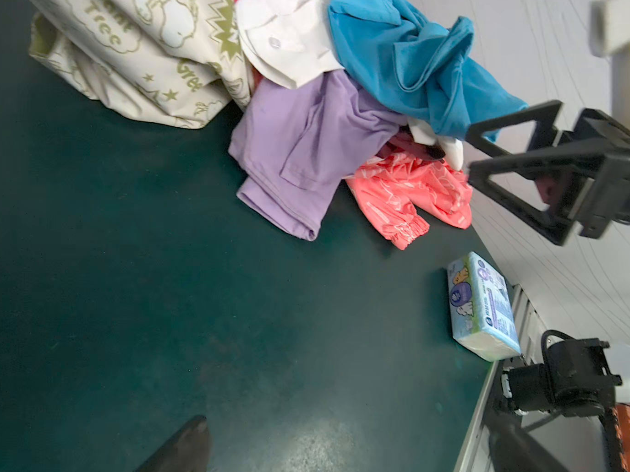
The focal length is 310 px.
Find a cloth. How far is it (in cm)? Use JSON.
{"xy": [306, 133], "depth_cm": 34.7}
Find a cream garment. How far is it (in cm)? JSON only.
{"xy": [148, 53], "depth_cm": 23.0}
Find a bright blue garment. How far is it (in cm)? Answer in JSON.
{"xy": [404, 56], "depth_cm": 35.9}
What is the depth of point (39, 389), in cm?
18.2
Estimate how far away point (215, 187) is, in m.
0.311
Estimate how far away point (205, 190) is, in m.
0.303
